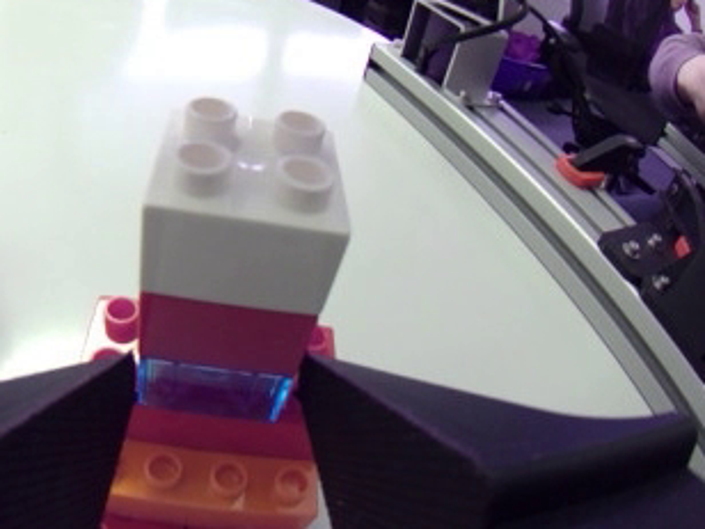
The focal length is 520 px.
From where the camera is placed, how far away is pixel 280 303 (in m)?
0.084

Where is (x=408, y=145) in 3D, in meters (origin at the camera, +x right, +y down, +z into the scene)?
(0.046, -0.091, 0.398)

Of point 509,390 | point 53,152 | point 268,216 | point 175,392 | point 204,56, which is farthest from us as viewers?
point 204,56

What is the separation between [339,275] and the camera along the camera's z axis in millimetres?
271

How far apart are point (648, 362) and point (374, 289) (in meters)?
0.176

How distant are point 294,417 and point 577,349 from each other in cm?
22.4

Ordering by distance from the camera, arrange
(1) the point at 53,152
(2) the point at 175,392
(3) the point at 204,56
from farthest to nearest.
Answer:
1. (3) the point at 204,56
2. (1) the point at 53,152
3. (2) the point at 175,392

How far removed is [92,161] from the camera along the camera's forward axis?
27.6cm

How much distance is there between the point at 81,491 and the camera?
0.062 m

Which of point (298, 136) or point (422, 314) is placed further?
point (422, 314)

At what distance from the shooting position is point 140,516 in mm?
117

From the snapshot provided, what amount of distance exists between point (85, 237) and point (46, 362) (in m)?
0.078

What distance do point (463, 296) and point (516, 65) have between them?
8.287 ft

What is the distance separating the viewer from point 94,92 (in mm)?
334

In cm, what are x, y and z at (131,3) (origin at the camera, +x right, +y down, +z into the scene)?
(-23.7, -29.8, 49.7)

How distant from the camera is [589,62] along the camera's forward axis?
1.667 metres

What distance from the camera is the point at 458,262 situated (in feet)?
1.014

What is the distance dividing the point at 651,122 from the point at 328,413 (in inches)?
76.54

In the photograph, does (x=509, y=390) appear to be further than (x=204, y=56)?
No

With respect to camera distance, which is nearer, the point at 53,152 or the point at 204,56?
the point at 53,152

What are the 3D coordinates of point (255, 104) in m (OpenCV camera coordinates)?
(-0.072, -0.123, 0.381)

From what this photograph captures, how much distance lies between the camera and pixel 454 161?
392mm

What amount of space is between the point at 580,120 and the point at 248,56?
1423 mm
